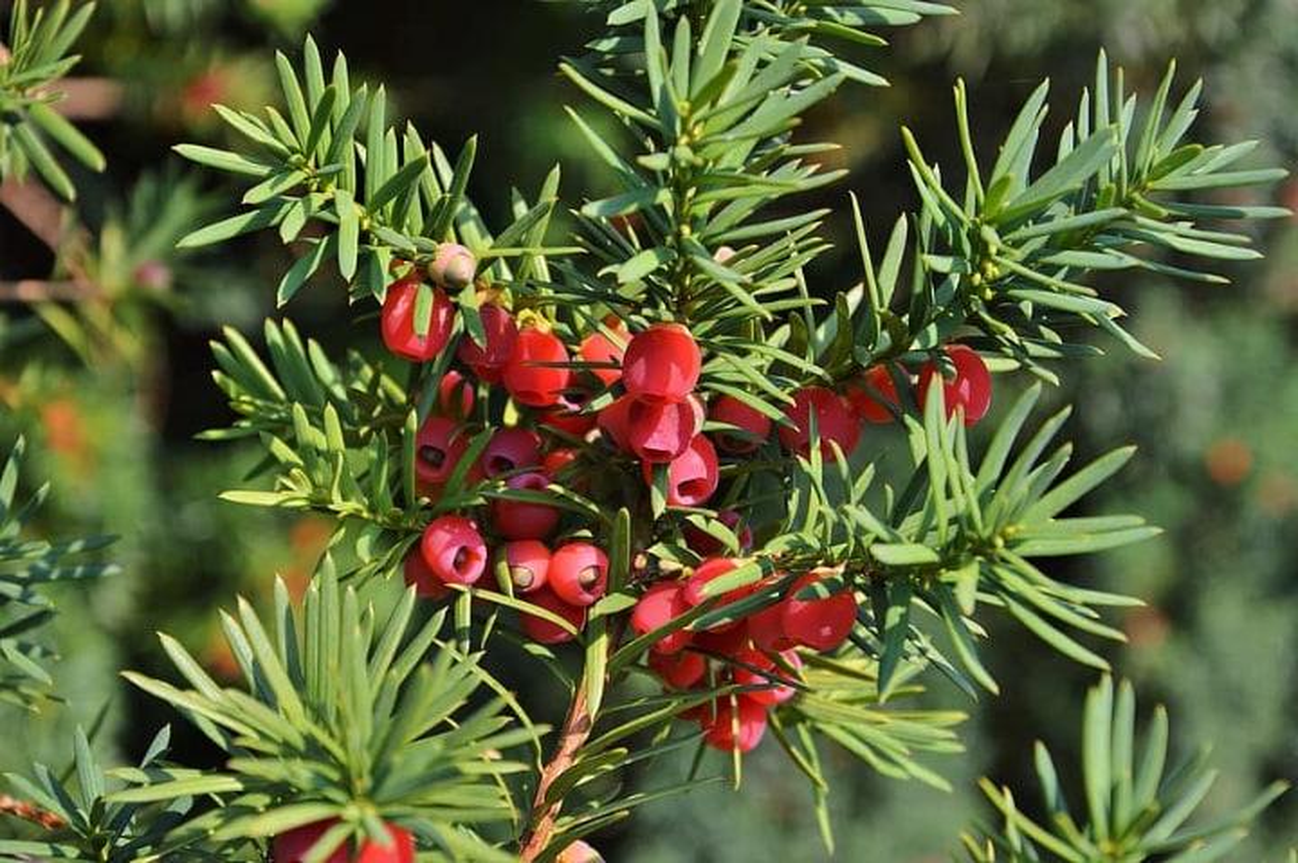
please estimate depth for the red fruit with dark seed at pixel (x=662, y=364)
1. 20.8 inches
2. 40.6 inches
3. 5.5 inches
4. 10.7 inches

4

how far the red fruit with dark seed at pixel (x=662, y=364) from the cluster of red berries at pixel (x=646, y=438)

0.5 inches

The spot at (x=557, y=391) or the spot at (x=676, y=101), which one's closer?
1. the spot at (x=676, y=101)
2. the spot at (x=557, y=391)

1

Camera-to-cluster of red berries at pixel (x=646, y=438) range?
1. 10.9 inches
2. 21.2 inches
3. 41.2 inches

1

